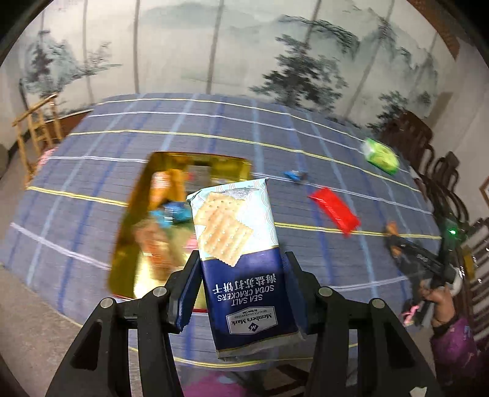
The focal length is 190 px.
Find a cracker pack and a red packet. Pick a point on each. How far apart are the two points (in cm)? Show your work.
Cracker pack: at (250, 313), depth ≈ 9.2 cm
Red packet: at (330, 203), depth ≈ 34.2 cm
Offset across the image ≈ 17.9 cm
Depth offset = 34.2 − 9.2 = 25.0 cm
Distance = √(offset across the image² + depth offset²) = √(17.9² + 25.0²) = 30.7 cm
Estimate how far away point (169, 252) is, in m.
0.224
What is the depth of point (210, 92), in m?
1.008
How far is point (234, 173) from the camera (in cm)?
33.2
